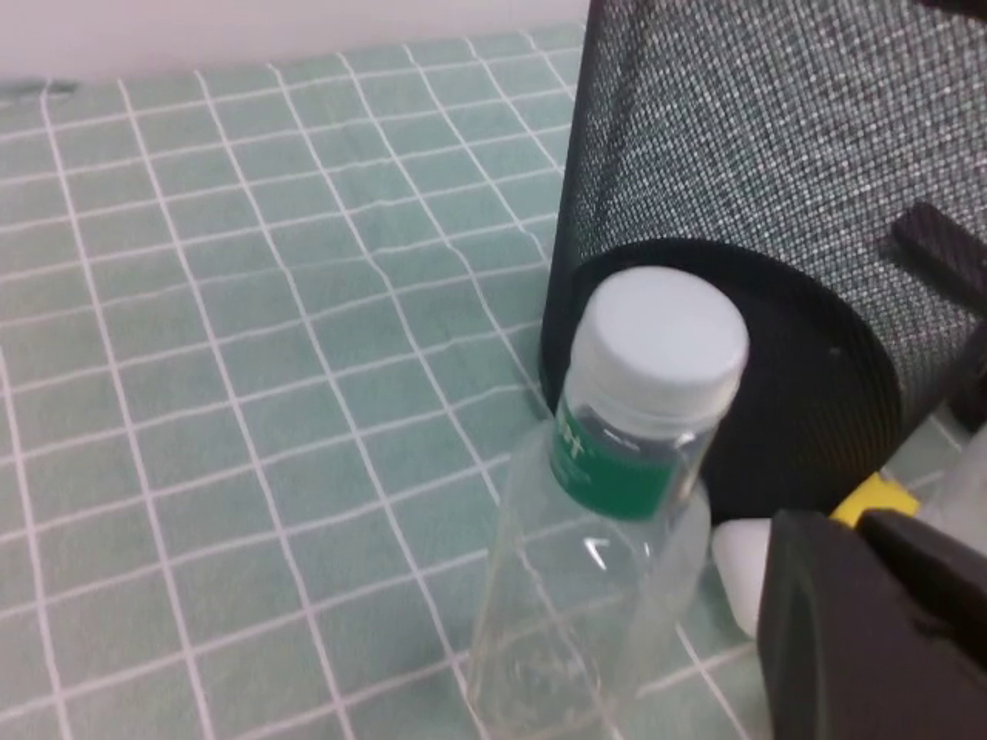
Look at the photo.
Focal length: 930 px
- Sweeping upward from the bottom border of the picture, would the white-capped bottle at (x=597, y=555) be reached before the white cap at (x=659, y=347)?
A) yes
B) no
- A
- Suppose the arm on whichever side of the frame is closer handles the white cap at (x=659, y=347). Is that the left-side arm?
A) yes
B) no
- B
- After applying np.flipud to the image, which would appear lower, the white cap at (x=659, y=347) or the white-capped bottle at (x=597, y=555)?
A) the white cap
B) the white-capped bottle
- A
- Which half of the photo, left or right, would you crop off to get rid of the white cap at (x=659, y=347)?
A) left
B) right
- B
